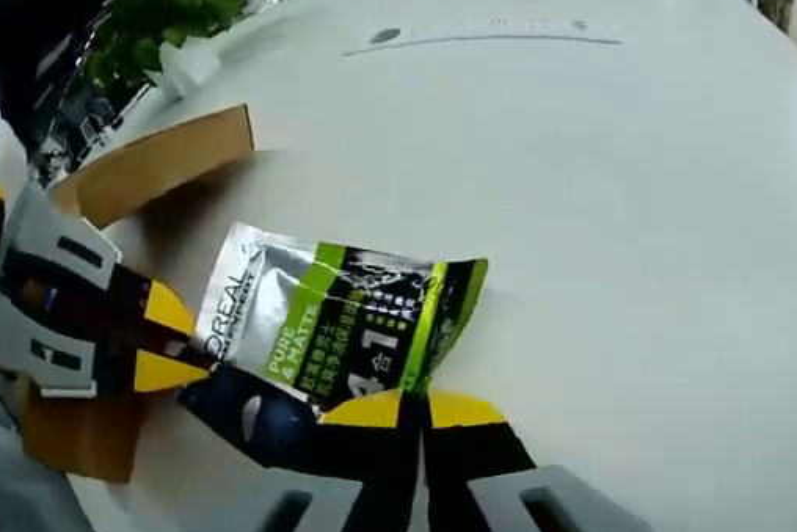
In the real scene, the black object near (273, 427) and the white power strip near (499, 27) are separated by 0.366 m, point to point.
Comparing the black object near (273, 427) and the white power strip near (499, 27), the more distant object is the white power strip.
